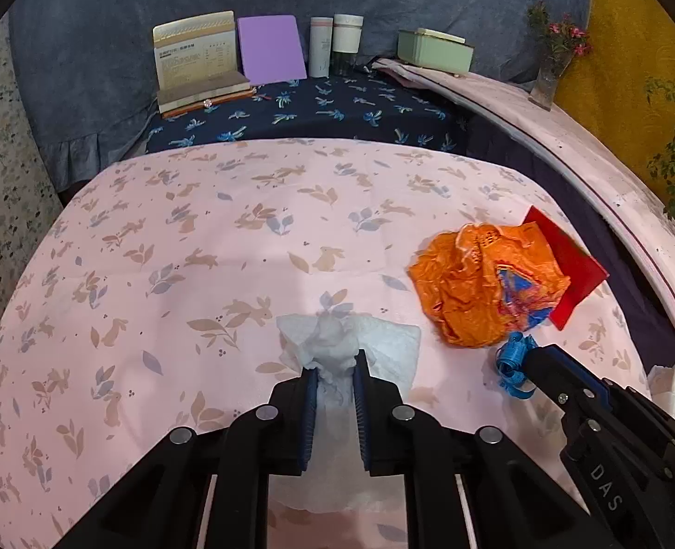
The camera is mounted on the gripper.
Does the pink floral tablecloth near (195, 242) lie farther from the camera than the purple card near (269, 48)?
no
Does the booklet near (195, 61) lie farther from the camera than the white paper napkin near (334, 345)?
yes
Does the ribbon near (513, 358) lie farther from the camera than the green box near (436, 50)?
no
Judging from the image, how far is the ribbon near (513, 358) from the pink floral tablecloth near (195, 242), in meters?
Looks like 0.228 m.
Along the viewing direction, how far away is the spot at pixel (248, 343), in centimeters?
Roughly 15.4 cm from the viewpoint.
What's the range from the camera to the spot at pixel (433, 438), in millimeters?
Around 63 mm.
